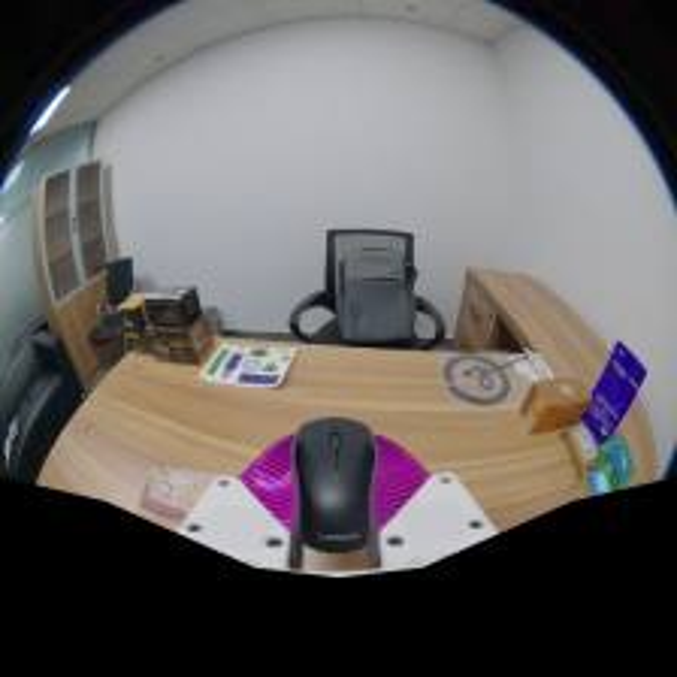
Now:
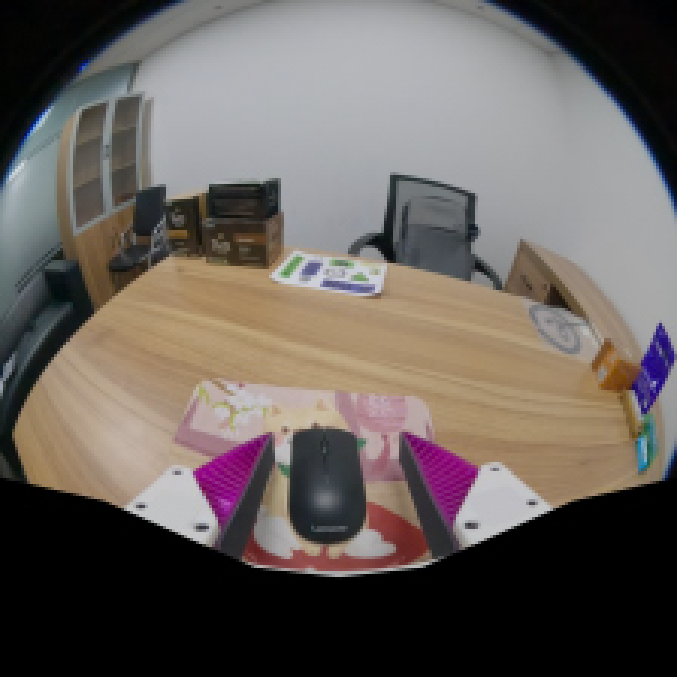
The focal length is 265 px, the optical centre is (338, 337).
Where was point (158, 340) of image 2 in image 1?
[125, 433]
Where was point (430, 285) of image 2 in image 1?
[336, 362]
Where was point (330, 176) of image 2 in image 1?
[278, 236]
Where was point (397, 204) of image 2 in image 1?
[336, 259]
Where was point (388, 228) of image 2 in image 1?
[330, 284]
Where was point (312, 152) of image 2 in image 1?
[258, 214]
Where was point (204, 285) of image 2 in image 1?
[153, 384]
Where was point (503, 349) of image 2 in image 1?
[394, 421]
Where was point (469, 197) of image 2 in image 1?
[407, 237]
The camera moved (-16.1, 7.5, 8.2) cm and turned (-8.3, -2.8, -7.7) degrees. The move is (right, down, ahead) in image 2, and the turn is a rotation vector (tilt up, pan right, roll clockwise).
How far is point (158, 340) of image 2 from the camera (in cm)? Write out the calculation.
Match in image 1: (125, 433)
Lens distortion: too large to triangulate
Estimated depth ≈ 32.0 cm
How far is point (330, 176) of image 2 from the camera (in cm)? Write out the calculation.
Match in image 1: (278, 236)
Lens distortion: too large to triangulate
Estimated depth ≈ 142.7 cm
